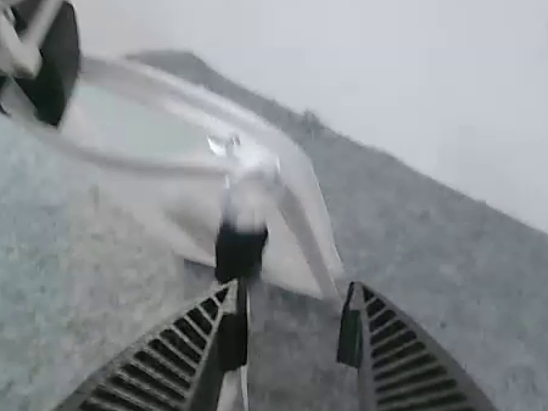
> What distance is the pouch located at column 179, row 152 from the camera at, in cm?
21.4 centimeters or so.
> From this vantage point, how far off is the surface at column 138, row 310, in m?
Somewhere near 0.337 meters.
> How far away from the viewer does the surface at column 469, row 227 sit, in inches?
16.8 inches or so.
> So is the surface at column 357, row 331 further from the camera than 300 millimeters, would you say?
no
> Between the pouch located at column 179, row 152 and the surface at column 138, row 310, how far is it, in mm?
roughly 156 millimeters
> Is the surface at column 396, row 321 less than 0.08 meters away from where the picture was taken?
no
